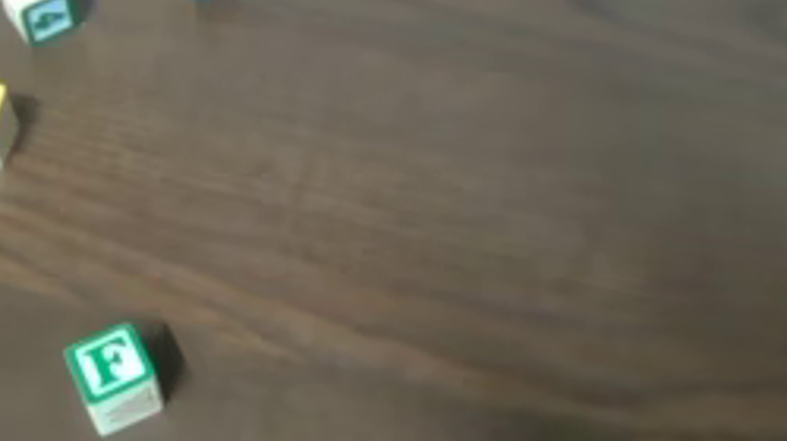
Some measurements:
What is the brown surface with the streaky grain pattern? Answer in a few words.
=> A wooden tabletop or floor
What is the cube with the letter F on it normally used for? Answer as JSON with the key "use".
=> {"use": "playing, stacking and learning letters"}
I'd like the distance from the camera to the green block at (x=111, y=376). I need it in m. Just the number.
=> 0.413
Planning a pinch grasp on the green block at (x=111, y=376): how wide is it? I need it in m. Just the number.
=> 0.033
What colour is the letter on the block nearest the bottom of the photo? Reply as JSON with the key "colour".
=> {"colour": "green"}
